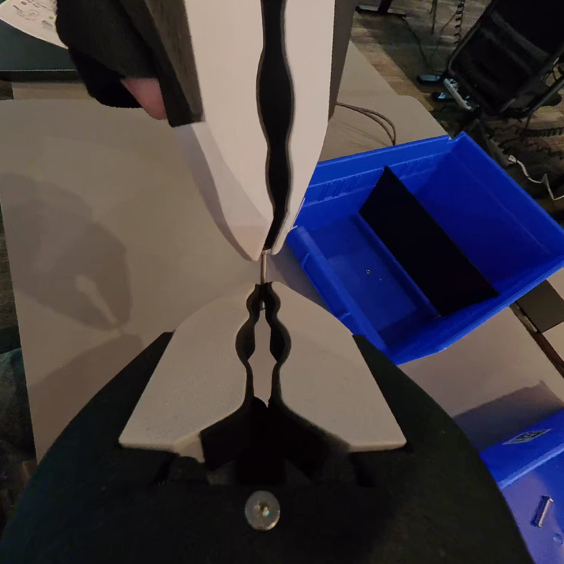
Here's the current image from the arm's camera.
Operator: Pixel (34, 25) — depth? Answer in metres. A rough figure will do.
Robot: Roughly 0.47 metres.
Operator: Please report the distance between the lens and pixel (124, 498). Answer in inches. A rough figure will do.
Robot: It's about 2 inches away.
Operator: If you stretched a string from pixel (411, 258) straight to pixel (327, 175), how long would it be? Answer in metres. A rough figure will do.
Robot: Somewhere around 0.16 metres.
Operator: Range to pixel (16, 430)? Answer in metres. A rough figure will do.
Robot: Estimated at 0.29 metres.
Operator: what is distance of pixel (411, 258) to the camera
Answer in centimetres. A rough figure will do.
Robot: About 40 centimetres.
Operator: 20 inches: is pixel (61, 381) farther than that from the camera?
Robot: no
